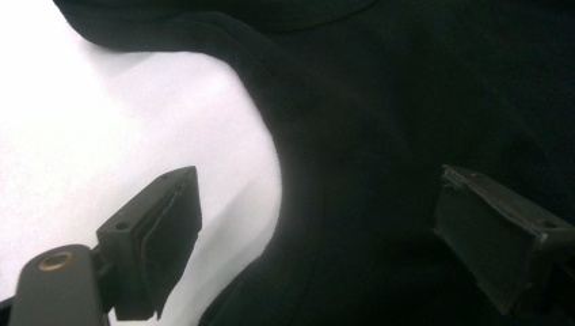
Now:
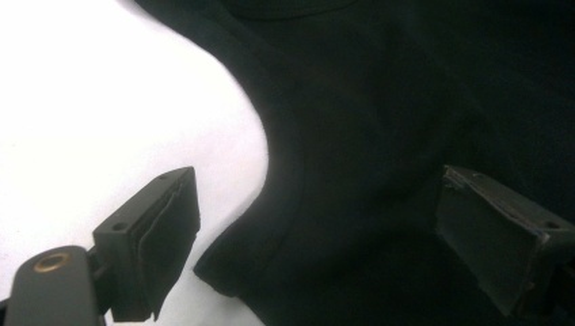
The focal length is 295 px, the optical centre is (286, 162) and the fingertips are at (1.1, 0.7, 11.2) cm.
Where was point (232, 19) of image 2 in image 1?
[238, 24]
